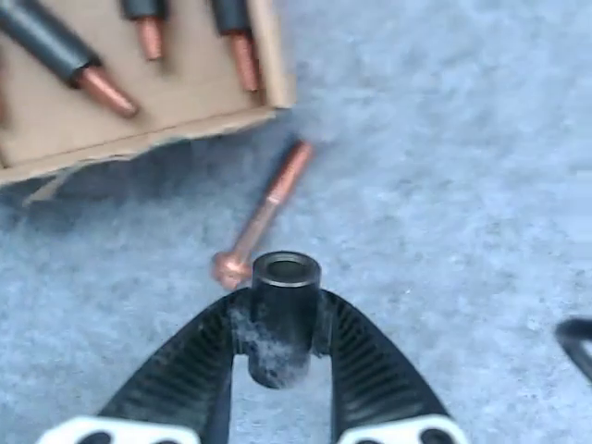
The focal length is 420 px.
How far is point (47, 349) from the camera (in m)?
0.225
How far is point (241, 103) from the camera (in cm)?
17.5
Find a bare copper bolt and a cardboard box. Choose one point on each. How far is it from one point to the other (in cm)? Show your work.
Bare copper bolt: pixel (231, 272), depth ≈ 18.9 cm
Cardboard box: pixel (56, 131), depth ≈ 18.3 cm
Gap in the image plane ≈ 9.8 cm
Depth gap = 18.9 − 18.3 = 0.6 cm
Straight-line distance = √(gap in the image plane² + depth gap²) = √(9.8² + 0.6²) = 9.8 cm
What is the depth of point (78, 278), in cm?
20.9
